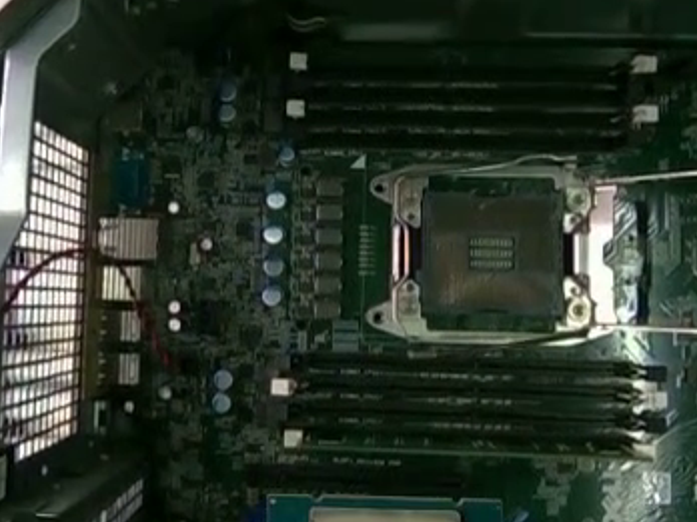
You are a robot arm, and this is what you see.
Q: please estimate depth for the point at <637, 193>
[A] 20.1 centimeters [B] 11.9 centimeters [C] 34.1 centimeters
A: C
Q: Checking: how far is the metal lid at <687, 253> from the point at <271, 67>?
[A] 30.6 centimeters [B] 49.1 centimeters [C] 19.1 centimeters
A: C
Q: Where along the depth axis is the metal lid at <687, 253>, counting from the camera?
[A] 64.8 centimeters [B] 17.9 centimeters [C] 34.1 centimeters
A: C
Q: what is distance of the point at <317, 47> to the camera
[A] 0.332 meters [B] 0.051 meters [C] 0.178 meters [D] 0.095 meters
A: A
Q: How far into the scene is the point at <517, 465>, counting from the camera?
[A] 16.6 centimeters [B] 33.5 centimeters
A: B
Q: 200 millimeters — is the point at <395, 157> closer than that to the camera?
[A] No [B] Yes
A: A
